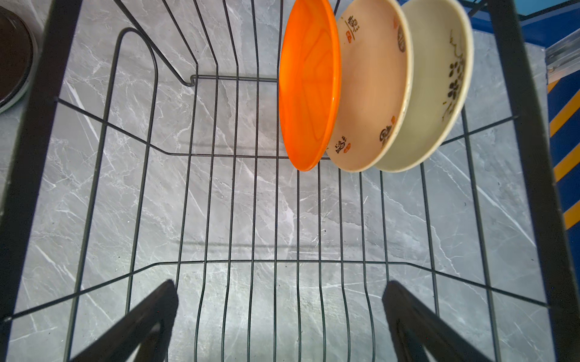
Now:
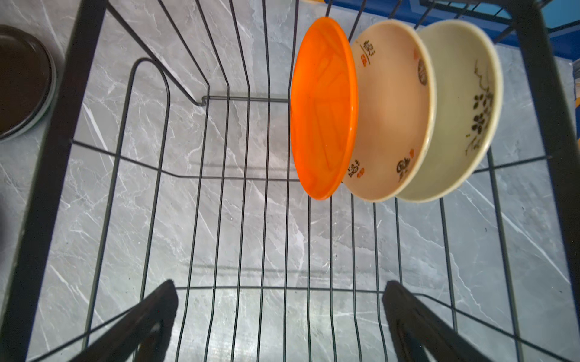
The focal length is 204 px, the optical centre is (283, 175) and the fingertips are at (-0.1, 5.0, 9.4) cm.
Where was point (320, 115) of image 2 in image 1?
[308, 94]
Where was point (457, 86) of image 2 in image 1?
[435, 58]
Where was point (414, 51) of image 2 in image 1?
[394, 20]
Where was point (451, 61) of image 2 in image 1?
[429, 33]
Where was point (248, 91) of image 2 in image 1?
[237, 72]
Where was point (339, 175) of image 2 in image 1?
[323, 143]
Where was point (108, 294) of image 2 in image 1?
[97, 273]
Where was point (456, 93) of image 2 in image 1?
[434, 64]
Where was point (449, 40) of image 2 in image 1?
[427, 13]
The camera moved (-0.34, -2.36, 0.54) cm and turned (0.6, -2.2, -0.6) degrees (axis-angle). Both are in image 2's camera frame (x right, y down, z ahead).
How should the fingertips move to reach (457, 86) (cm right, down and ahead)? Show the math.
Match in image 1: (435, 58)
Lens distortion: small
Corrected for the turn = (435, 58) rotated by (-0.6, 2.2, 0.6) degrees = (448, 59)
Shift in y = 59 - 86 = -27 px
Pixels from centre = 59 - 175 = -116 px
Depth = (focal length × move down - pixels from centre × move ahead) / shift = (204 × (-2.36) - (-116) × 0.54) / (-27) = (-481.44 - (-62.64)) / (-27) = -418.8 / (-27) = 15.5 cm
Right of the camera ≈ 13.3 cm
Down from the camera ≈ -6.4 cm
From the fingertips = (right, down, depth) - fingertips = (13.3, -6.4, 15.5) - (-0.1, 5.0, 9.4) = (13.4, -11.4, 6.1) cm
Between the fingers? no
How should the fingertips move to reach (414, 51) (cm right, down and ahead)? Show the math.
Match in image 1: (394, 20)
Lens distortion: small, but non-square pixels can throw off triangulation
Depth by eye ≈ 14.3 cm
Right of the camera ≈ 9.3 cm
Down from the camera ≈ -8.2 cm
From the fingertips = (right, down, depth) - fingertips = (9.3, -8.2, 14.3) - (-0.1, 5.0, 9.4) = (9.4, -13.2, 4.9) cm
Between the fingers? no
